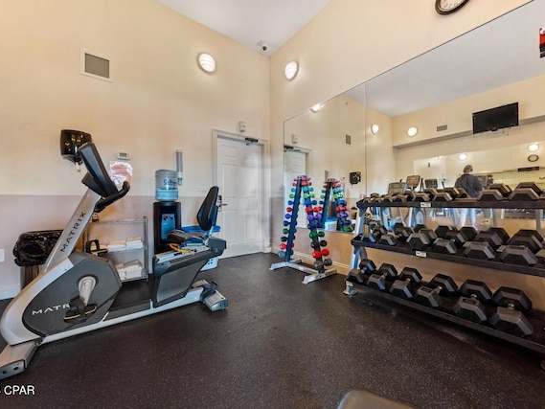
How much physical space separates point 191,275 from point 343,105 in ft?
9.56

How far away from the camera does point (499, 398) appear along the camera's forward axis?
1.15 meters

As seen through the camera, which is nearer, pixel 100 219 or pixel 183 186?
pixel 100 219

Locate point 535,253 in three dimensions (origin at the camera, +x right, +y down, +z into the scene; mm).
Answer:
(1818, 337, 1557)

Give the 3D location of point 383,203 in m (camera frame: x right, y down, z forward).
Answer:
(1.04, -0.01, 2.11)

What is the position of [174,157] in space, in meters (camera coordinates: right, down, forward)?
(-1.46, -0.70, 3.33)

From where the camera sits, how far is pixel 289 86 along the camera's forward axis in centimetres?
396

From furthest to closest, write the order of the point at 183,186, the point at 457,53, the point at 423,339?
the point at 183,186
the point at 457,53
the point at 423,339

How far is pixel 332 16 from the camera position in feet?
10.4

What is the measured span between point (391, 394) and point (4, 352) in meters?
2.31

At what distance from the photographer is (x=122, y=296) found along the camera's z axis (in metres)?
2.33

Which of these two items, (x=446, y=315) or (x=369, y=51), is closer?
(x=446, y=315)

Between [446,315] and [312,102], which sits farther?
[312,102]

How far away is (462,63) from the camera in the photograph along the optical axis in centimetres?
210

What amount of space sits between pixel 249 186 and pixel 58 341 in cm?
315

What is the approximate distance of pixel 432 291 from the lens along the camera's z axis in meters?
1.80

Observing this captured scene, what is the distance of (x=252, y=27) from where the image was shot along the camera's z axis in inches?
144

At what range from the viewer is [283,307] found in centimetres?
214

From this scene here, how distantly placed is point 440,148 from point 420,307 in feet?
5.04

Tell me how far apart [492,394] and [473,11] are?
2876 millimetres

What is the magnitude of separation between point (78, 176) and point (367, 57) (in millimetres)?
3796

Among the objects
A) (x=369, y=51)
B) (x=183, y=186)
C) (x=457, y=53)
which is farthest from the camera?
(x=183, y=186)

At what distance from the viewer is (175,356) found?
147 centimetres
